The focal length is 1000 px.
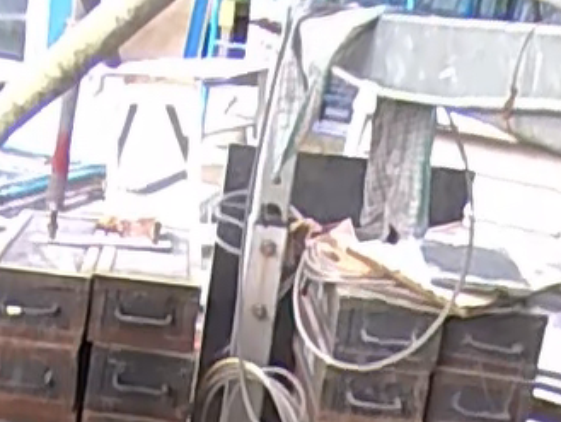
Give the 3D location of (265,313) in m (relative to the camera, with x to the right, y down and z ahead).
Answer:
(-0.035, 0.231, 2.251)

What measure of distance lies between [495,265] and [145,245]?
0.788 meters

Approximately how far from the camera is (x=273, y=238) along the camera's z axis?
2.226m

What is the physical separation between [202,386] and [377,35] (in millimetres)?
1030

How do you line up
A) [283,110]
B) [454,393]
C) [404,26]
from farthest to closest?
1. [454,393]
2. [283,110]
3. [404,26]

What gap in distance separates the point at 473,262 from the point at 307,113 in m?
0.882

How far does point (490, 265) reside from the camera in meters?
2.126

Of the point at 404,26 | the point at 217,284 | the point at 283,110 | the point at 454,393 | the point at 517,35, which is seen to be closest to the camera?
the point at 517,35

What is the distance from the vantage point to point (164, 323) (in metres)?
1.975

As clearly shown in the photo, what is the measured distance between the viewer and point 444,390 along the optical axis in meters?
2.162

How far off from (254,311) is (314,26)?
37.59 inches

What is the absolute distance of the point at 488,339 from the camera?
2.089 metres

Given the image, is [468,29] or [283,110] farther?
[283,110]

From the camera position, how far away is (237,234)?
7.600 ft

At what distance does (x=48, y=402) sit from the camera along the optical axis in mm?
1920

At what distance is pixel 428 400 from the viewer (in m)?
2.173

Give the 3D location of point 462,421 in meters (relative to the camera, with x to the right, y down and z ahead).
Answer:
(0.389, 0.448, 2.144)

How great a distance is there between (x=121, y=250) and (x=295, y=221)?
0.435 metres

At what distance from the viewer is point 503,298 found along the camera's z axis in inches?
81.65

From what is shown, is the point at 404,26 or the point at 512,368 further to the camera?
the point at 512,368

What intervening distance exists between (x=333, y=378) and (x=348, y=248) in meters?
0.280

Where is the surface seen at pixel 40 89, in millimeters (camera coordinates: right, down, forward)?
(-289, -145, 1190)

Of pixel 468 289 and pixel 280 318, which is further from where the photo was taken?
pixel 280 318
